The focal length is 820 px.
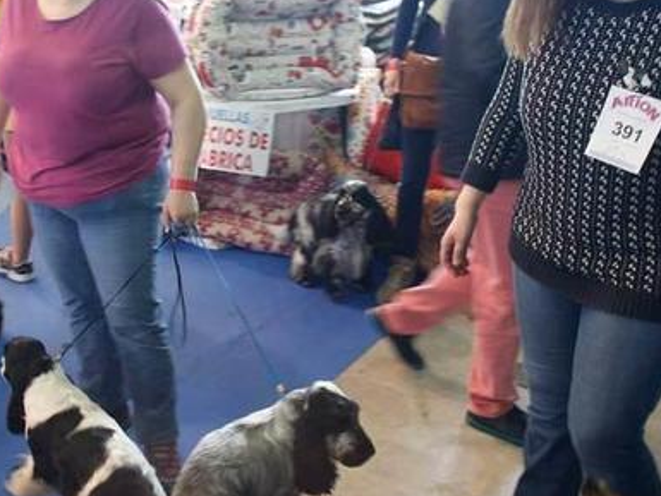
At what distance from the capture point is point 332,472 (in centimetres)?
200

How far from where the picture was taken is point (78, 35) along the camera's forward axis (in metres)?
1.83

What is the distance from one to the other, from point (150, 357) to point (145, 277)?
9.6 inches

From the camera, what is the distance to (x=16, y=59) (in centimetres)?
190

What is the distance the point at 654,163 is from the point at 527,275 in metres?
0.38

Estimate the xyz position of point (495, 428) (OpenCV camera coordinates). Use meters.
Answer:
(0.53, 0.59, 2.76)

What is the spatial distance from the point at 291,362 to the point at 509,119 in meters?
1.66

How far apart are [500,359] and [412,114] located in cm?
110

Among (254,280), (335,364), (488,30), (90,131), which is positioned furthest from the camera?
(254,280)

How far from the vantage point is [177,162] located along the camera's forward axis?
6.65 feet

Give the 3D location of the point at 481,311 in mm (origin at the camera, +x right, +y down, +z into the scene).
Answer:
(471, 202, 2666)

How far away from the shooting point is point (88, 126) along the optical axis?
75.6 inches

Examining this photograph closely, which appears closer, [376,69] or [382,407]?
[382,407]

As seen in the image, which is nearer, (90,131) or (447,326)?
(90,131)

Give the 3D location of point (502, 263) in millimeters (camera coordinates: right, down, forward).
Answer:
(515, 47, 2566)

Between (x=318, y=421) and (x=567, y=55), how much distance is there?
0.99 meters

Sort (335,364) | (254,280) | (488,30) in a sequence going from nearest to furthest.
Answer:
1. (488,30)
2. (335,364)
3. (254,280)

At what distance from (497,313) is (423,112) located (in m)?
1.00

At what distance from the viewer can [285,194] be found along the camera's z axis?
423 centimetres

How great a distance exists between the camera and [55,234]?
212 centimetres

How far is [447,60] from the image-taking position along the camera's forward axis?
2.69 metres

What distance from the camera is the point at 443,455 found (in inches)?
105

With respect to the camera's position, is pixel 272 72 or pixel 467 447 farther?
pixel 272 72
